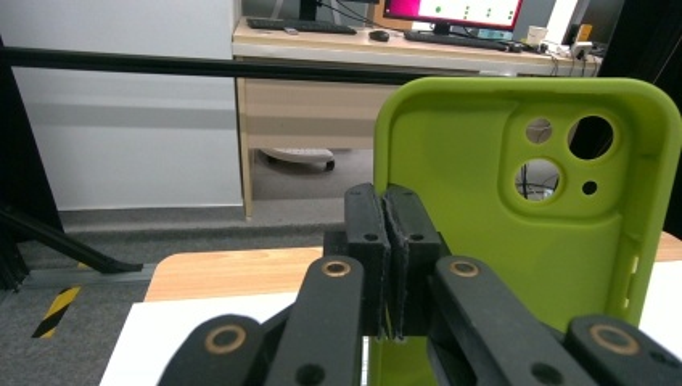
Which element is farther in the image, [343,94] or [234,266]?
[343,94]

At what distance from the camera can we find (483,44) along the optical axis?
1.491 meters

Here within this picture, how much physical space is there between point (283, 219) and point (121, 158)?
66.5 centimetres

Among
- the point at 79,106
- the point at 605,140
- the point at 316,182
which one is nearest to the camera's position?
the point at 79,106

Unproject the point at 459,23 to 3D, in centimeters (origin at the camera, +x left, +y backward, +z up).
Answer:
(-54.8, -160.2, 78.0)

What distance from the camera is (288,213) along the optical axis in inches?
62.25

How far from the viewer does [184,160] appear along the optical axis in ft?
4.357

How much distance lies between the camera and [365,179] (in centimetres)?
192.7

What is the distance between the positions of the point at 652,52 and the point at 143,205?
190.9 centimetres

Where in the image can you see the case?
(523,200)

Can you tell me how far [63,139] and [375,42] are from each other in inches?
46.02

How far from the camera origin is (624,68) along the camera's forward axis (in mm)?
1199

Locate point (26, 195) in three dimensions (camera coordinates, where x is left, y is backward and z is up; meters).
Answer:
(0.958, -1.051, -0.011)

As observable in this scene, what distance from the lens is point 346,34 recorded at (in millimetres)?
1428

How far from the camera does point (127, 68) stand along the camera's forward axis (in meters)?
0.861

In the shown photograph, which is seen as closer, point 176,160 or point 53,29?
point 53,29

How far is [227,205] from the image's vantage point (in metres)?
1.470

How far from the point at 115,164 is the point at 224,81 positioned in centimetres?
52.6
